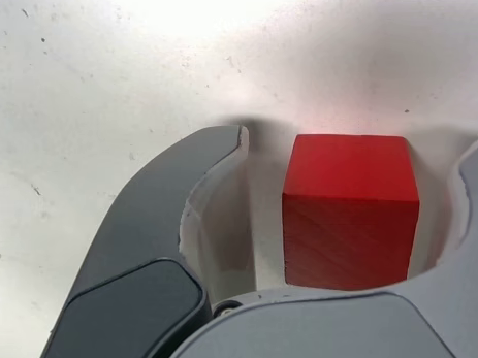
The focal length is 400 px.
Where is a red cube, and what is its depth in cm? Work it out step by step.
Pixel: (350, 193)
Opposite edges: (282, 212), (418, 212)
Span in the image = 418 - 282 = 136 px
True span: about 3.9 cm
Depth = focal length * true span / span in the image = 400 * 3.9 / 136 = 11.5 cm
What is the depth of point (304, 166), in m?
0.133
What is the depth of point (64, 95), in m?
0.170
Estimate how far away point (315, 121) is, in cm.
15.1
